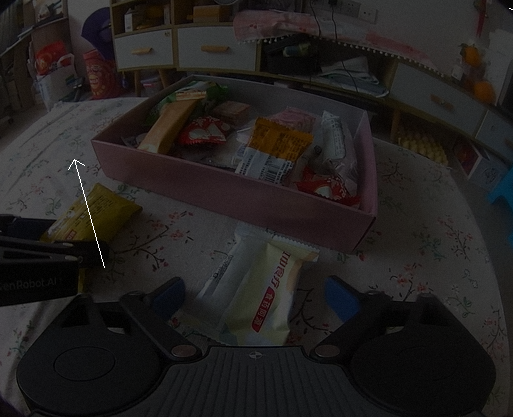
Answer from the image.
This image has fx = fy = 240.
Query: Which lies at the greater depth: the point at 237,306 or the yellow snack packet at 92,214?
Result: the yellow snack packet at 92,214
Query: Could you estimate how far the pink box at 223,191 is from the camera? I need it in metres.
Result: 0.173 m
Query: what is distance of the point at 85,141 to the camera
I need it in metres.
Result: 0.264 m
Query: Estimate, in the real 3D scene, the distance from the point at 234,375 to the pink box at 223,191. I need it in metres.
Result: 0.138 m
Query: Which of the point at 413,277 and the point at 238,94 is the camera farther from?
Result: the point at 238,94
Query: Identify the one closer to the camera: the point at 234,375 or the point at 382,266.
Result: the point at 234,375
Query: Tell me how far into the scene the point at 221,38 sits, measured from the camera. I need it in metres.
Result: 0.810 m
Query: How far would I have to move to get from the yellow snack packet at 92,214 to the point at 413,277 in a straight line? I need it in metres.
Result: 0.256 m
